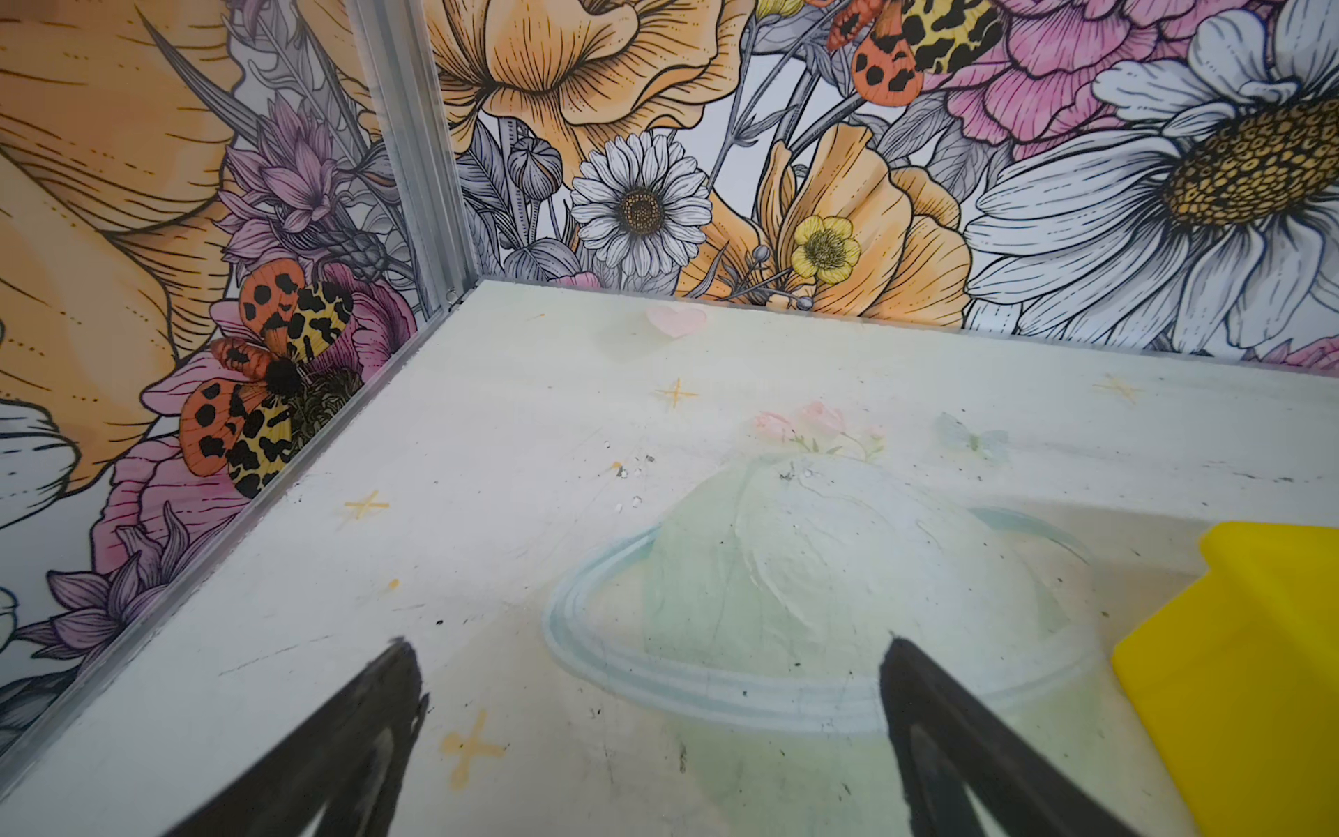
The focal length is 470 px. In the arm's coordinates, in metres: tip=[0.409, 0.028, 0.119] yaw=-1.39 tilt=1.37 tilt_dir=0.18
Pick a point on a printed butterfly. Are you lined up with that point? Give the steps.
Printed butterfly: pixel (234, 413)
Going straight down, the gripper lands at: (644, 830)
Offset right in the image: about -0.258 m
Offset up in the image: about 0.188 m
Image right, in the arm's axes = (cos(yaw), sin(yaw)) = (cos(-1.39), sin(-1.39)) = (0.180, -0.984)
Image up, in the arm's axes = (-sin(yaw), cos(yaw)) = (0.984, 0.180)
Move = offset right * image right + offset up * image up = -0.258 * (0.180, -0.984) + 0.188 * (0.984, 0.180) = (0.139, 0.288) m
New position = tip + move = (0.409, 0.028) + (0.139, 0.288) = (0.548, 0.316) m
Length of the move = sqrt(0.139^2 + 0.288^2) = 0.320 m
Lined up (within 0.02 m)? 0.320 >= 0.02, so no
